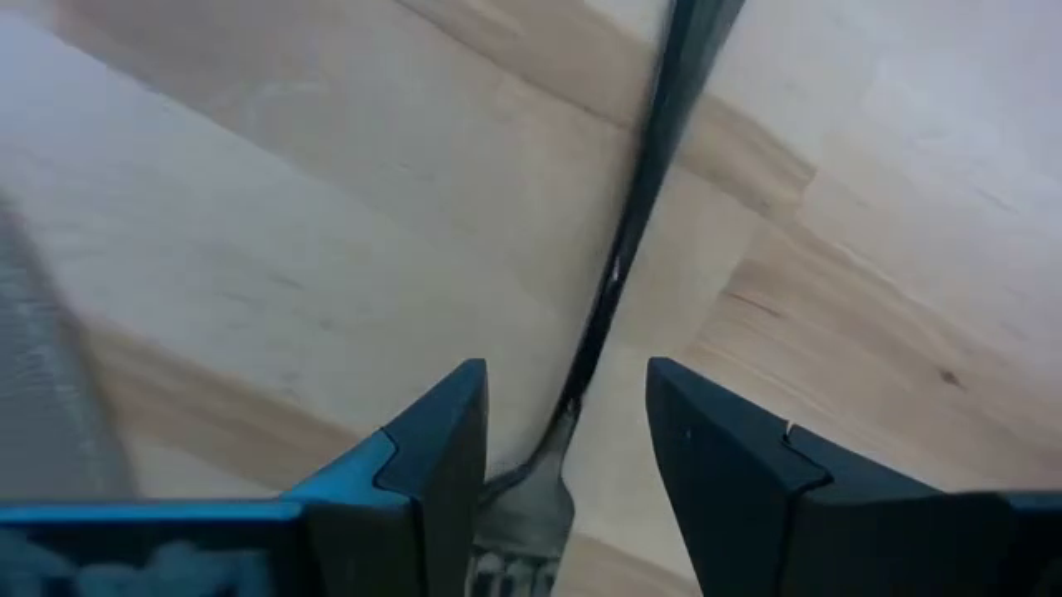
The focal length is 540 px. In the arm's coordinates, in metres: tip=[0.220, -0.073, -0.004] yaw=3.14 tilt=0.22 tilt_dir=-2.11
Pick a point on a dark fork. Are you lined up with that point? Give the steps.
Dark fork: at (525, 514)
Going straight down, the gripper lands at: (558, 353)
Error right in the image ≈ -0.008 m
Error up in the image ≈ -0.044 m
Image right, in the arm's axes = (cos(yaw), sin(yaw)) = (cos(3.14), sin(3.14)) = (-1.000, 0.002)
Image up, in the arm's axes = (-sin(yaw), cos(yaw)) = (-0.002, -1.000)
Move = error right * image right + error up * image up = -0.008 * (-1.000, 0.002) + (-0.044) * (-0.002, -1.000) = (0.008, 0.044) m
Goal = tip + move = (0.220, -0.073) + (0.008, 0.044) = (0.228, -0.029) m
Distance to move = sqrt(0.008^2 + 0.044^2) = 0.045 m
Lined up (within 0.02 m)? 0.045 >= 0.02, so no
